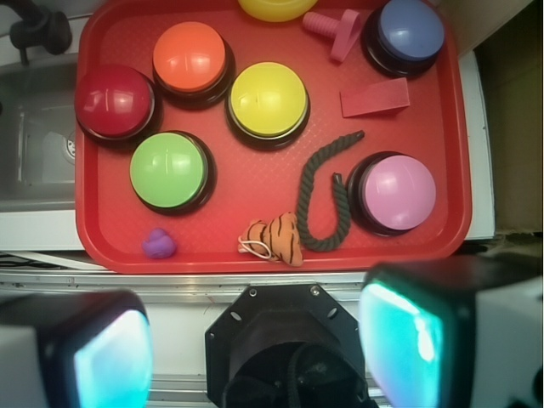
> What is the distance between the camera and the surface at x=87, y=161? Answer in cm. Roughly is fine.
I'd say 29 centimeters.
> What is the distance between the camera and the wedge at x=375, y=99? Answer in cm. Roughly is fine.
I'd say 28 centimeters.
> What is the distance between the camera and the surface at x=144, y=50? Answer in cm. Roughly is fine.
I'd say 30 centimeters.
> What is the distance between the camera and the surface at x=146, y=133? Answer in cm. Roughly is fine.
I'd say 29 centimeters.
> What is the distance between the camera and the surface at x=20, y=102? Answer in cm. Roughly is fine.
I'd say 31 centimeters.
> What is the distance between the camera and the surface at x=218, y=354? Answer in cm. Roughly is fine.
I'd say 27 centimeters.
